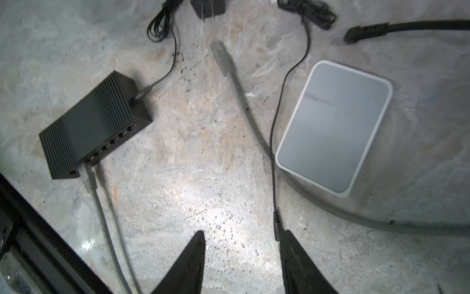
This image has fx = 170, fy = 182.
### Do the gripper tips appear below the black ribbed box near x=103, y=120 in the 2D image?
Yes.

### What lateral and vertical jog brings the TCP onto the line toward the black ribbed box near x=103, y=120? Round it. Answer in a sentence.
Move 7 inches to the left and 1 inch up to align with the black ribbed box.

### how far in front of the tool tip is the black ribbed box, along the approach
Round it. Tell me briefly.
5 inches.

